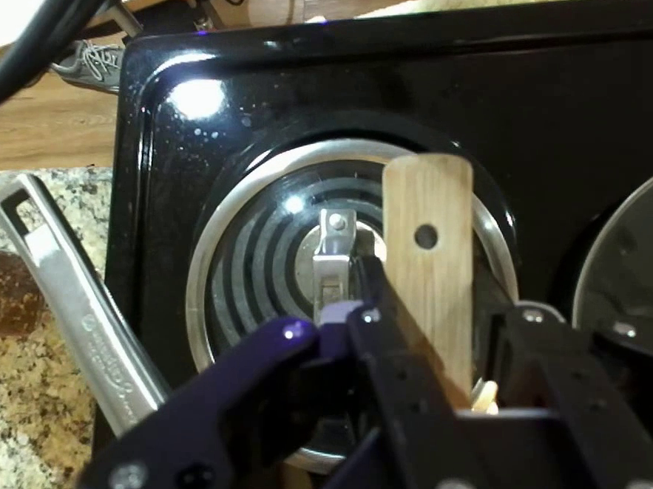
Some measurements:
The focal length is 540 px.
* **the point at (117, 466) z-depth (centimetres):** 8.2
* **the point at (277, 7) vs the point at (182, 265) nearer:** point at (182, 265)
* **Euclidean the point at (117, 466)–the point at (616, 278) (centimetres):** 24.8
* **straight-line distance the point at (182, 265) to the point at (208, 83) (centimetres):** 11.5
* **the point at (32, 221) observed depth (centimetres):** 21.6
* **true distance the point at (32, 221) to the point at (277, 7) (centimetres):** 125.4
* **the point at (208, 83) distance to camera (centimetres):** 33.9
